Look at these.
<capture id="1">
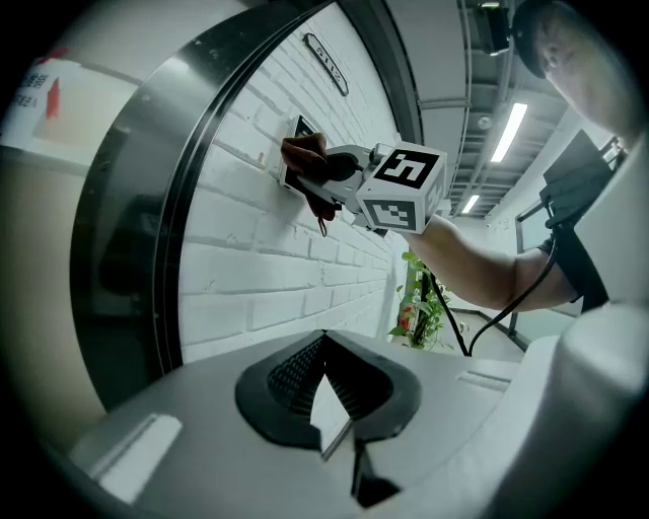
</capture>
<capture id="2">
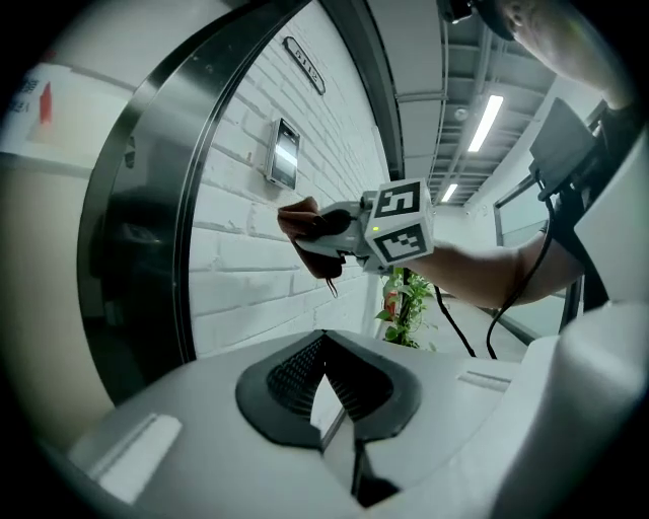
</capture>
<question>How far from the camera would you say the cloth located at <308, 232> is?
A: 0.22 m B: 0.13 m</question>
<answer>A: 0.22 m</answer>
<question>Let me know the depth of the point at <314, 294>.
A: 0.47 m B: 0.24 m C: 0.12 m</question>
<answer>A: 0.47 m</answer>
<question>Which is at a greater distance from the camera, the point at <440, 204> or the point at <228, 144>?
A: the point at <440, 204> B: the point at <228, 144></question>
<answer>A: the point at <440, 204></answer>
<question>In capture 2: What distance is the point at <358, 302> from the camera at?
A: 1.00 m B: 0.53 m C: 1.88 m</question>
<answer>A: 1.00 m</answer>
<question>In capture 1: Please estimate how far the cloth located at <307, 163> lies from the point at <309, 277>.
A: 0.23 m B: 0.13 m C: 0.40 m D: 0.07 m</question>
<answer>A: 0.23 m</answer>
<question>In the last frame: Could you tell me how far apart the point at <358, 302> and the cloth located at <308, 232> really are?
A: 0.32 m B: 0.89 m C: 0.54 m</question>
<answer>B: 0.89 m</answer>
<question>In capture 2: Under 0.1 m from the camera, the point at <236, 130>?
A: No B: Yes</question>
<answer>A: No</answer>
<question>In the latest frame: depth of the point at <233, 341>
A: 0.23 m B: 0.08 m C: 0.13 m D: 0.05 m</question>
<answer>A: 0.23 m</answer>
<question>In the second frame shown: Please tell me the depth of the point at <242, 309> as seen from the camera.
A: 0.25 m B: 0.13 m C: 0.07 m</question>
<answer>A: 0.25 m</answer>
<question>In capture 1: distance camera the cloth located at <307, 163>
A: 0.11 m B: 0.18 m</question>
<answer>B: 0.18 m</answer>
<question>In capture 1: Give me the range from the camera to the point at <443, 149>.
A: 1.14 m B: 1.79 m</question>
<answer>B: 1.79 m</answer>
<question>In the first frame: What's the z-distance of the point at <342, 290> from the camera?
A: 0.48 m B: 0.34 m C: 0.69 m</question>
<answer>A: 0.48 m</answer>
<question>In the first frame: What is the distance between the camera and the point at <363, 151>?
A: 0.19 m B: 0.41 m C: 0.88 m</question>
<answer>A: 0.19 m</answer>
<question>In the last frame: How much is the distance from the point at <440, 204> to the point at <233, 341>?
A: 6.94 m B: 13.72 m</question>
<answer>A: 6.94 m</answer>
